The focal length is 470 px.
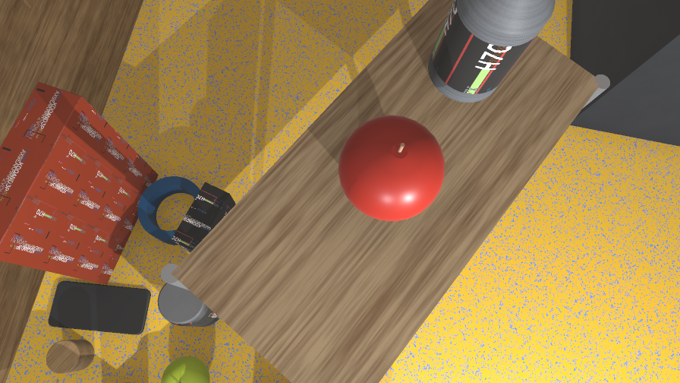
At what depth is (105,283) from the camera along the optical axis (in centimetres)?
75.3

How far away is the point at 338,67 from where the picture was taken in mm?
899

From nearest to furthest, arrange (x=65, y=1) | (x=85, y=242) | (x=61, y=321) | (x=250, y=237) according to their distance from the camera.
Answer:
(x=250, y=237) < (x=85, y=242) < (x=61, y=321) < (x=65, y=1)

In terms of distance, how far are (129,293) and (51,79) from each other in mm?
799

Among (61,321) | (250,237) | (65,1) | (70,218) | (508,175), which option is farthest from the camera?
(65,1)

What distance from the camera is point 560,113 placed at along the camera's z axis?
1.299ft

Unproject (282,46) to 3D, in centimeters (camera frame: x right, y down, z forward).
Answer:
(-11.0, -27.7, 90.4)

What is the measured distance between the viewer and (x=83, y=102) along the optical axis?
55.0cm

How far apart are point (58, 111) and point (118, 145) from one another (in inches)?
4.92

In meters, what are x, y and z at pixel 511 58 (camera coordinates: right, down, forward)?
(0.122, -0.094, 0.334)

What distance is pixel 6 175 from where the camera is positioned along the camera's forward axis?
0.511 metres

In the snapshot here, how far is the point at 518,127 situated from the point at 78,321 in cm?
70.2

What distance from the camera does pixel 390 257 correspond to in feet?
1.158

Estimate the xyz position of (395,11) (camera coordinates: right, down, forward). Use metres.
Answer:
(0.110, -0.360, 0.942)

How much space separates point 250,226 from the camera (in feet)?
1.158

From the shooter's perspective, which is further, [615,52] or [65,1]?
[65,1]

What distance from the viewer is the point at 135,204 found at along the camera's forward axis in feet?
2.514

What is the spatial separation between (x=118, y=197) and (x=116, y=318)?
0.193 metres

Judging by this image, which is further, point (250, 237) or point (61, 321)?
point (61, 321)

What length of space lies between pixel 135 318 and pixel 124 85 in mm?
416

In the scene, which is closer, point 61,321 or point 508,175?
point 508,175

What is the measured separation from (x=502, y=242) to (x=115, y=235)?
63.9 centimetres

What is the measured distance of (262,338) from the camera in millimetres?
331
